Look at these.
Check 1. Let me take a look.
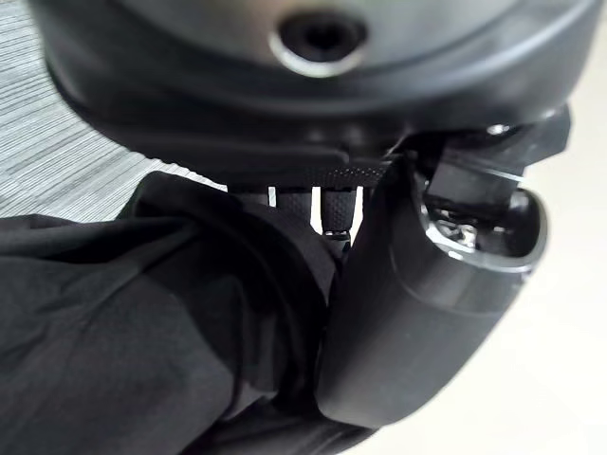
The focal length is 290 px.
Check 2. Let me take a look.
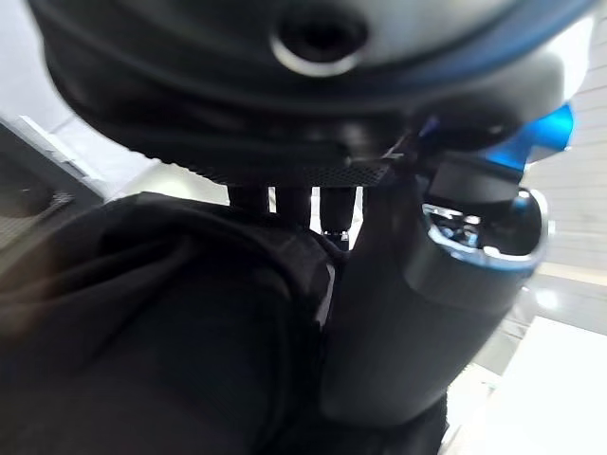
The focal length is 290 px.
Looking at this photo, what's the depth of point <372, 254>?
Roughly 6.9 centimetres
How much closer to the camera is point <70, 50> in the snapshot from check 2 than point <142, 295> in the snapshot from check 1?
3.7 centimetres
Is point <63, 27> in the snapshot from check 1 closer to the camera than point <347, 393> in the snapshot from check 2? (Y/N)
Y
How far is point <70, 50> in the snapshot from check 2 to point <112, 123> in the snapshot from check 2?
Roughly 1.6 centimetres
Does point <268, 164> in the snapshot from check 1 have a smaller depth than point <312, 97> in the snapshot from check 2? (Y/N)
N
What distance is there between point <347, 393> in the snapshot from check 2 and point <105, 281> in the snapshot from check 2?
Roughly 7.3 centimetres
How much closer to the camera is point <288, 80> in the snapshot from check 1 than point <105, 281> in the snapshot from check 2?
2.9 centimetres
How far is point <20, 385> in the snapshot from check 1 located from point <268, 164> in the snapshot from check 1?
Roughly 7.5 centimetres
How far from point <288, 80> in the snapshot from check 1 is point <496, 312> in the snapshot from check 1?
Roughly 6.1 centimetres
